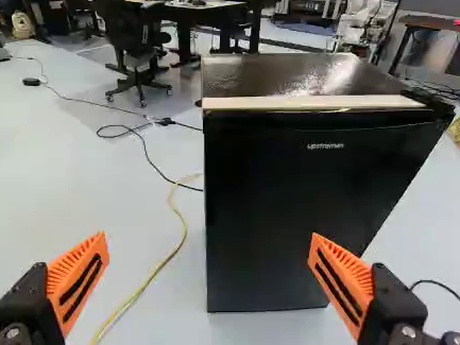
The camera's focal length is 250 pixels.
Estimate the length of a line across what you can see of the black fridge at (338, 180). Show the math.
Physical size: about 45.0 cm
Endpoints: (205, 183), (412, 179)
Size in pixels = sqrt((412 - 205)^2 + (183 - 179)^2) = 207 px
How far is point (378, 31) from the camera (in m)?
2.68
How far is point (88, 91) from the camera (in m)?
2.69
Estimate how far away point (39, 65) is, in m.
3.50
